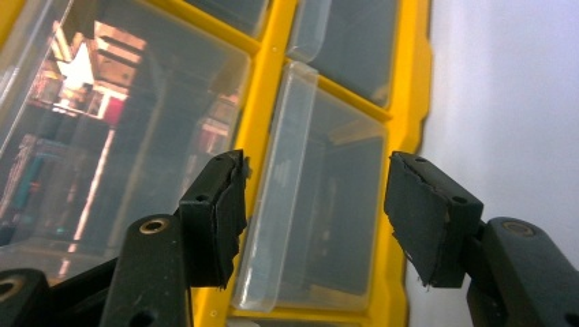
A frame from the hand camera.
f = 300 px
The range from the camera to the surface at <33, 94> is 0.093 meters.
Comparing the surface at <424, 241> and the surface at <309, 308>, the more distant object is the surface at <309, 308>.
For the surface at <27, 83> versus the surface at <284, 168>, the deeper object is the surface at <284, 168>.
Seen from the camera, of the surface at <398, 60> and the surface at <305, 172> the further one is the surface at <398, 60>.
